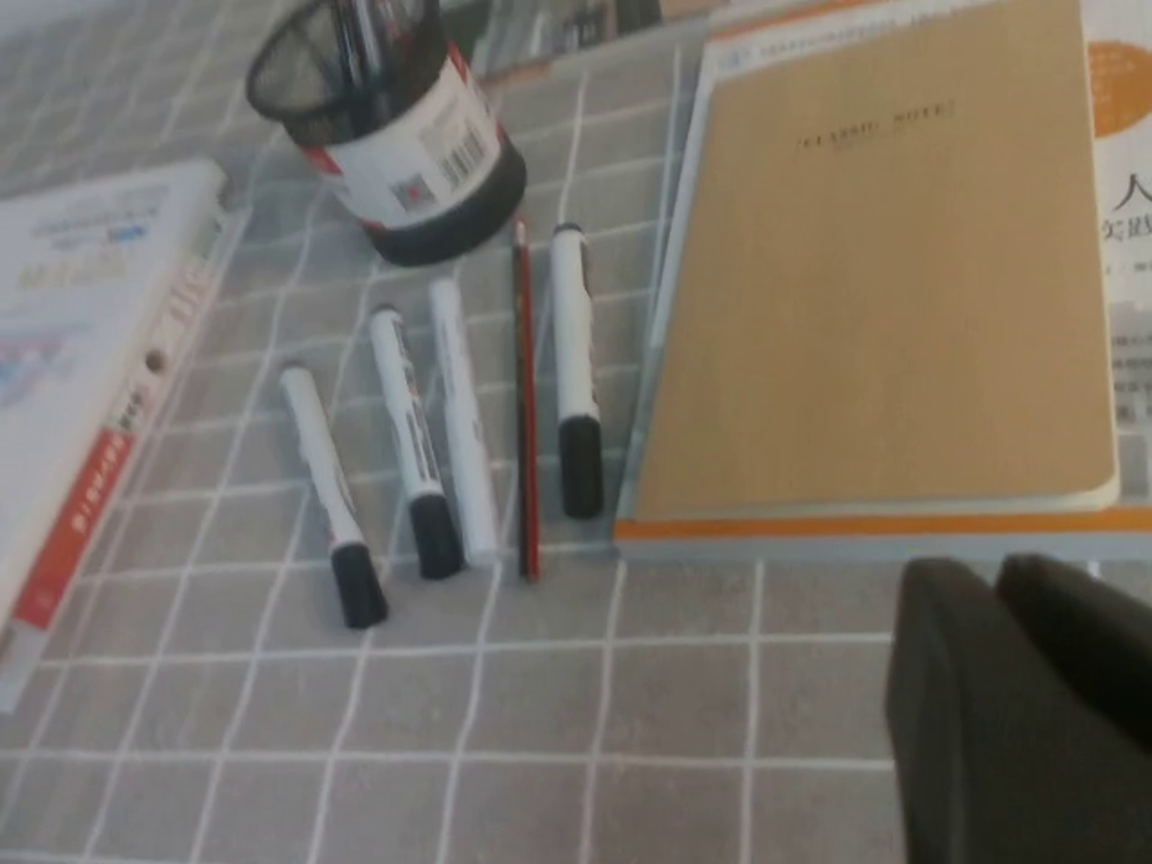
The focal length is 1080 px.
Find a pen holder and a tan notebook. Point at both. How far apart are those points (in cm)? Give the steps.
Pen holder: at (387, 121), depth: about 43.6 cm
Tan notebook: at (882, 270), depth: about 35.7 cm
Offset across the image: about 18.9 cm
Depth offset = 43.6 - 35.7 = 7.9 cm
Straight-line distance = sqrt(offset across the image^2 + depth offset^2) = sqrt(18.9^2 + 7.9^2) = 20.5 cm
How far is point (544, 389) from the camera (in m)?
0.43
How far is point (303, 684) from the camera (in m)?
0.39
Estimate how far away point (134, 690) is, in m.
0.42
